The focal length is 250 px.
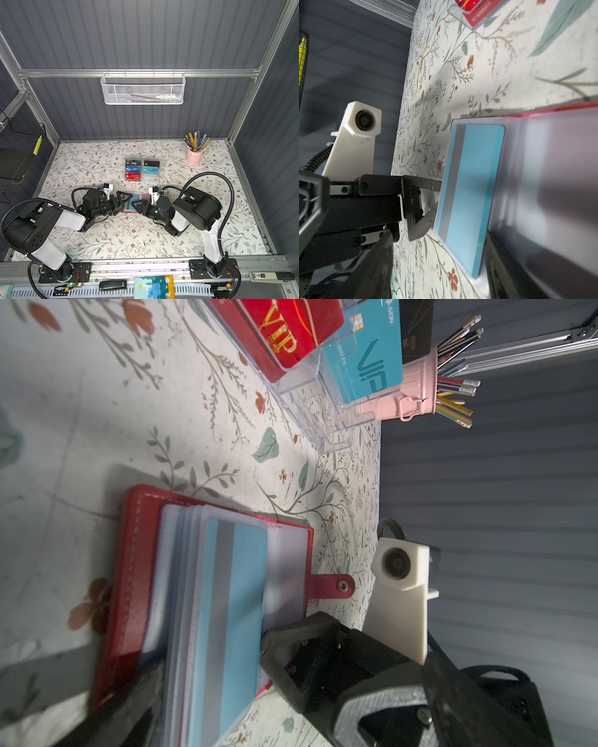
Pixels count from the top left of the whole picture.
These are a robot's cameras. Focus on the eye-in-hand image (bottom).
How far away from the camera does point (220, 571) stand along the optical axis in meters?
0.10

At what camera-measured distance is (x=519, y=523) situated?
0.60m

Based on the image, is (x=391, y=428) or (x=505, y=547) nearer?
(x=505, y=547)

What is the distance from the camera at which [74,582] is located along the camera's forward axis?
7.3 cm

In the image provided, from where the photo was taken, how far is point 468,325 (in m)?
0.36

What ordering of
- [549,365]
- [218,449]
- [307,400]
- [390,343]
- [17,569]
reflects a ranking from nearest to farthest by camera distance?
[17,569] < [218,449] < [390,343] < [307,400] < [549,365]

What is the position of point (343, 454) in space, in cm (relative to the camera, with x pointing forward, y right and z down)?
(34.6, 6.1, -8.8)

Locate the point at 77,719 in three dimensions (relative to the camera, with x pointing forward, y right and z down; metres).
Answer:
(0.074, -0.066, 0.055)

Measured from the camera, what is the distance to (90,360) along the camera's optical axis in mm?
76

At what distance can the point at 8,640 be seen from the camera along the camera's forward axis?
0.200 feet

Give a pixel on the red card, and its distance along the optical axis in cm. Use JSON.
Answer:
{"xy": [278, 333], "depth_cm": 14.0}

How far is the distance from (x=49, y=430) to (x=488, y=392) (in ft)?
2.75

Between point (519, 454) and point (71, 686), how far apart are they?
32.45 inches

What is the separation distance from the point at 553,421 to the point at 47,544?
864 millimetres

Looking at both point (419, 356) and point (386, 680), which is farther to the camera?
point (419, 356)

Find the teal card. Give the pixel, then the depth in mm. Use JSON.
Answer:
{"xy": [364, 364], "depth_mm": 205}

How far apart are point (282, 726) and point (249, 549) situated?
0.511 feet

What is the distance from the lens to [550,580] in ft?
1.89

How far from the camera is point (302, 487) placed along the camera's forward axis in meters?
0.22
